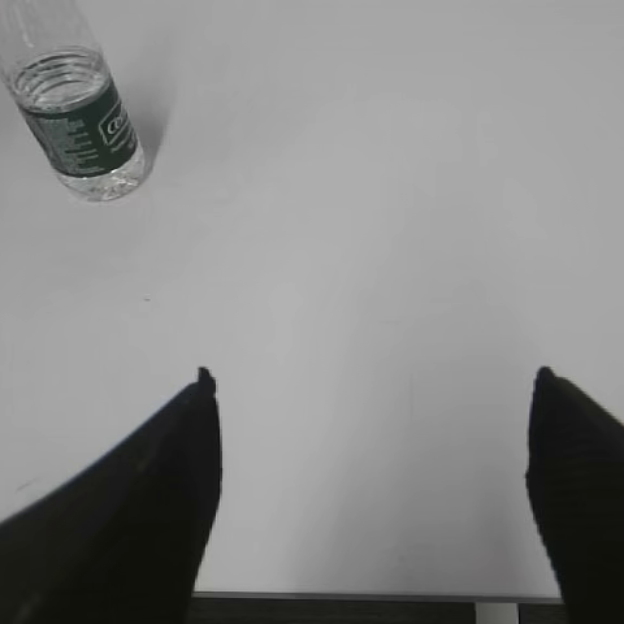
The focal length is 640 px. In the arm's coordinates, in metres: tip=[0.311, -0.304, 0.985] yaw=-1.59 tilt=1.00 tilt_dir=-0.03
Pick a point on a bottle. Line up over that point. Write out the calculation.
Bottle: pixel (77, 109)
Where the gripper would land: (365, 589)
Gap right in the picture ~ -0.170 m
Gap up in the picture ~ 0.257 m
Picture right, in the arm's axes = (cos(yaw), sin(yaw)) = (cos(-1.59), sin(-1.59)) = (-0.019, -1.000)
Picture up, in the arm's axes = (-sin(yaw), cos(yaw)) = (1.000, -0.019)
Move = gap right * picture right + gap up * picture up = -0.170 * (-0.019, -1.000) + 0.257 * (1.000, -0.019) = (0.260, 0.165) m
New position = tip + move = (0.311, -0.304) + (0.260, 0.165) = (0.571, -0.139) m
Length of the move = sqrt(0.260**2 + 0.165**2) = 0.308 m
Lined up before moving (within 0.02 m)? 0.308 >= 0.02, so no
